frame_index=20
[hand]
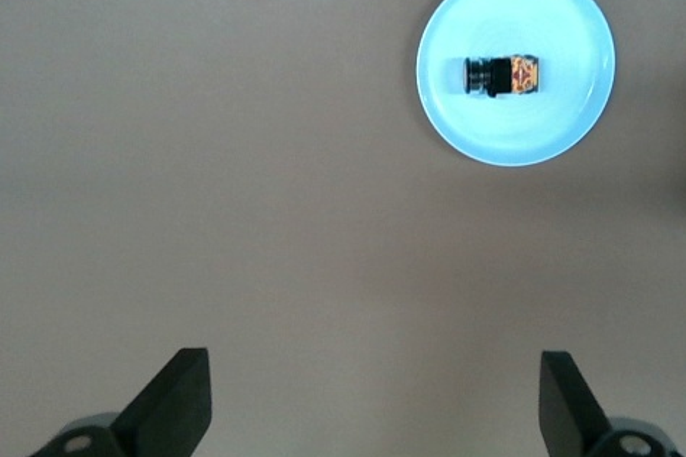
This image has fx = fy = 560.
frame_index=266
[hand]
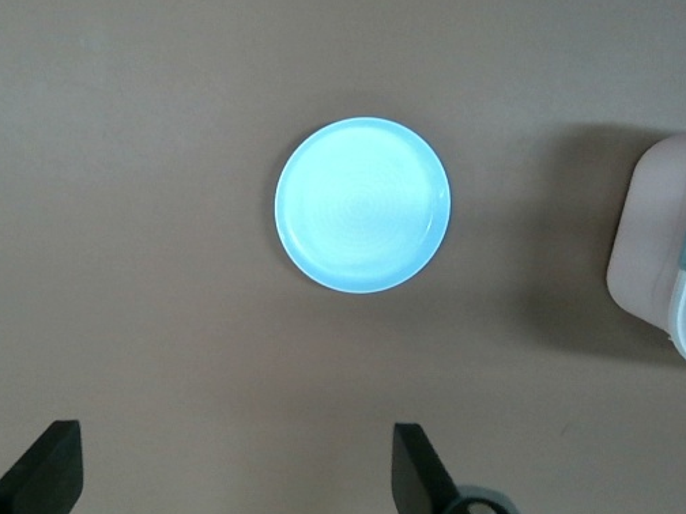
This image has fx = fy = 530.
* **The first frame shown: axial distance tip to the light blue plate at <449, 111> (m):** 0.395
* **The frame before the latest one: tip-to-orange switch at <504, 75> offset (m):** 0.096 right, 0.117 up, 0.363 forward
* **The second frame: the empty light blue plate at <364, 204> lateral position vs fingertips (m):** 0.111 right
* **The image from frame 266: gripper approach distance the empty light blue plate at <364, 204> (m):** 0.413
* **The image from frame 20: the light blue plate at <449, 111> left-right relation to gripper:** right
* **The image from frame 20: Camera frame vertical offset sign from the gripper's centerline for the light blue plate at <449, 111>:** up
